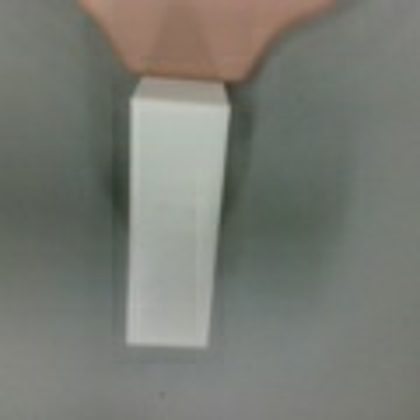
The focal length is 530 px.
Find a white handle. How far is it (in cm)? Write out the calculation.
Position in the image: (173, 215)
Opposite edges: (132, 211), (219, 215)
Apparent size = sqrt((219 - 132)^2 + (215 - 211)^2) = 87 px
Actual size ≈ 1.8 cm
Distance from the camera = focal length * actual size / apparent size = 530 * 1.8 / 87 = 11.0 cm
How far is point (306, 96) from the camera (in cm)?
14.6
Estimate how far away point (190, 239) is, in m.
0.114
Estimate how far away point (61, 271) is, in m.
0.162
